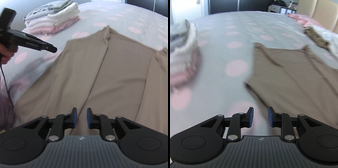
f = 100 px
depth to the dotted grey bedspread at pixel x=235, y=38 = 16.7 inches
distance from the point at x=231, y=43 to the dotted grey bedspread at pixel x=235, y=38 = 1.9 inches
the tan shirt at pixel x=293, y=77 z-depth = 10.7 inches
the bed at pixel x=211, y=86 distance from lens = 9.4 inches
